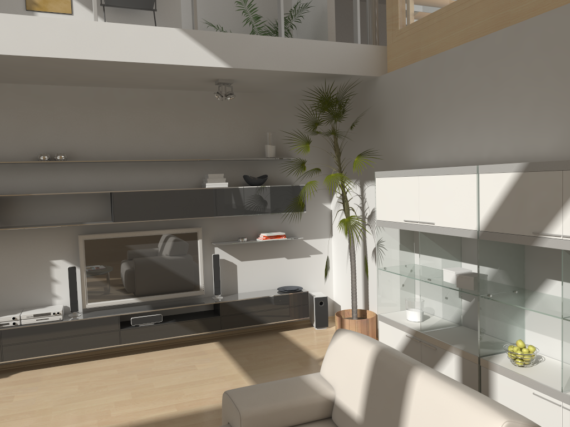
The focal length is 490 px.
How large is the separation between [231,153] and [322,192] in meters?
1.20

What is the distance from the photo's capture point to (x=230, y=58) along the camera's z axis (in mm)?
4287

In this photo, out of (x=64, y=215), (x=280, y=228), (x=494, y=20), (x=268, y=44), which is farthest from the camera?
(x=280, y=228)

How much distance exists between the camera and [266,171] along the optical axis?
5.62 metres

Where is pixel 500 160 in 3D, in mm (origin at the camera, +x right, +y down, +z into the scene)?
(1525, -373, 3500)

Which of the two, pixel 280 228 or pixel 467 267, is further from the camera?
pixel 280 228

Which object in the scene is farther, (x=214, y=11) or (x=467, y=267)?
(x=214, y=11)

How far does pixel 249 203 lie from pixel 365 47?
1961 millimetres

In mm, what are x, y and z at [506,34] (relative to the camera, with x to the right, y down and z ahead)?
(1519, -1233, 3390)

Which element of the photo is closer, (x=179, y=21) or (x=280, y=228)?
(x=179, y=21)

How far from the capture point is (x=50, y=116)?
4.77 m

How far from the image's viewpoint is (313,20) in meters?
6.24

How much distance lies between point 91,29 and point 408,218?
2892 mm

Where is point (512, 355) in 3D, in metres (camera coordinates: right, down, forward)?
(1.41, 0.88, 3.05)

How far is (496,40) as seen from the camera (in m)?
3.47

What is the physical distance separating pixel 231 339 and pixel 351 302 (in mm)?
1410

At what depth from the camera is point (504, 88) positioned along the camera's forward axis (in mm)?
3433

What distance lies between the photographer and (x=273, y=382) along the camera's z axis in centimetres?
277

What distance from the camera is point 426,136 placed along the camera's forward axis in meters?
4.24

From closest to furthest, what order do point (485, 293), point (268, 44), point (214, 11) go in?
point (485, 293), point (268, 44), point (214, 11)

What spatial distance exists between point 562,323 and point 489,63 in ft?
6.21

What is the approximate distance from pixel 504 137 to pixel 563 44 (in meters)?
0.69

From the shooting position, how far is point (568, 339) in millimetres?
2672
